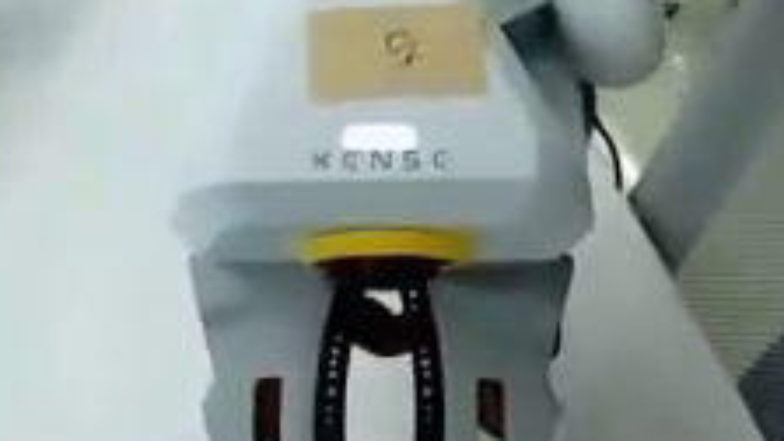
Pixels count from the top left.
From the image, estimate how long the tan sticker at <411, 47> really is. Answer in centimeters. Around 2.5 centimetres
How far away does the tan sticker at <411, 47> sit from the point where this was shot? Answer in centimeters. Around 10.0 centimetres
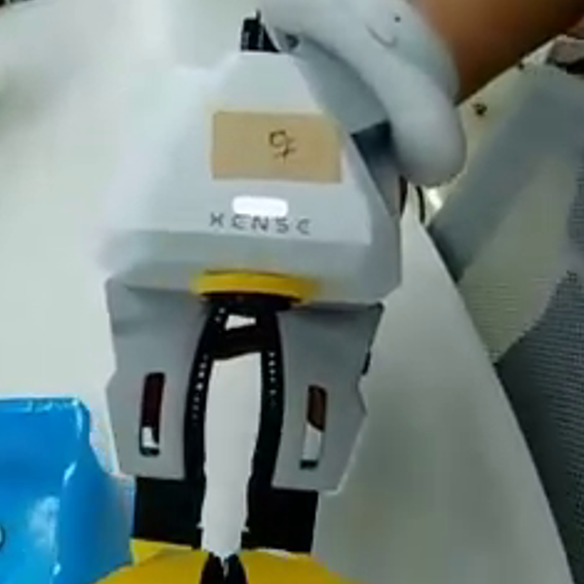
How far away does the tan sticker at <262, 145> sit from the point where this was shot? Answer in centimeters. Around 9.7 centimetres
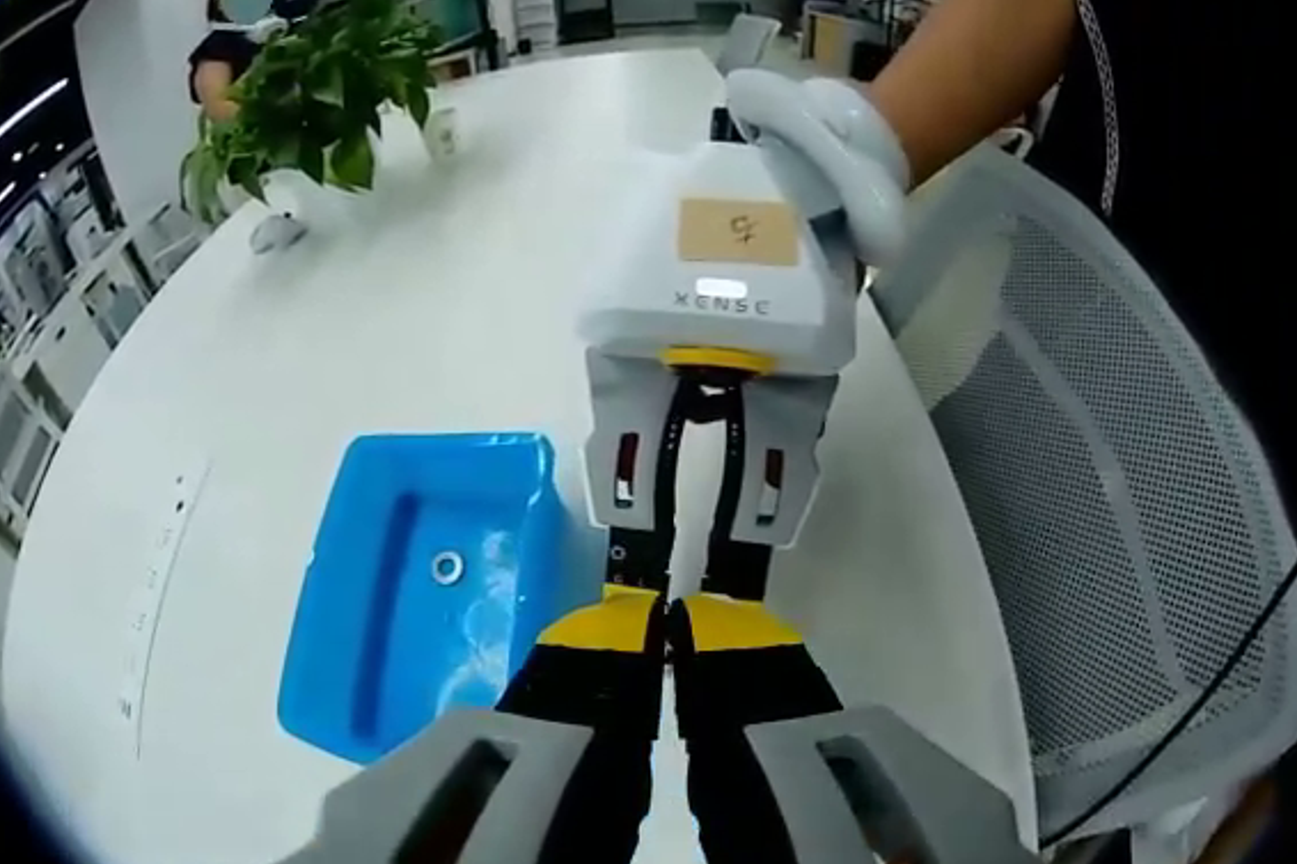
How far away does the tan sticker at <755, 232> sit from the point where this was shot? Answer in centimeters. Around 9.6 centimetres
